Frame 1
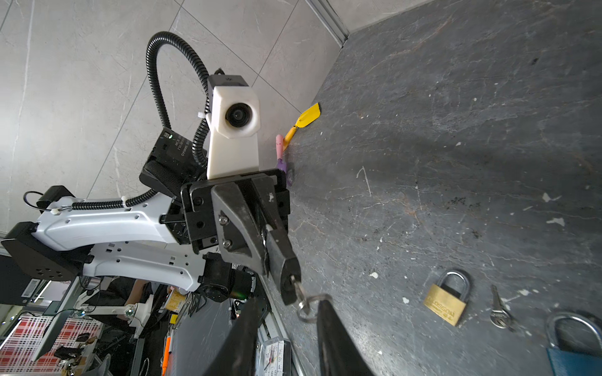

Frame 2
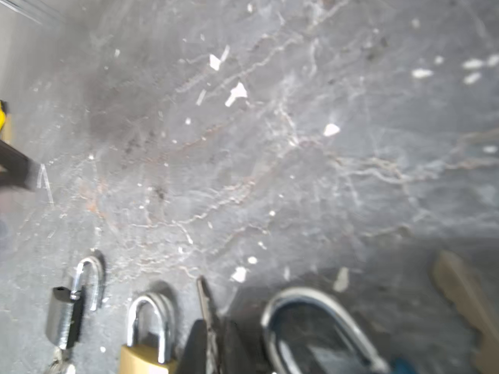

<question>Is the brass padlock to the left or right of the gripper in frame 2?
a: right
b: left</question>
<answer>b: left</answer>
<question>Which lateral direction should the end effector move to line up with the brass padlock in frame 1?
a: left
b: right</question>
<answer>b: right</answer>
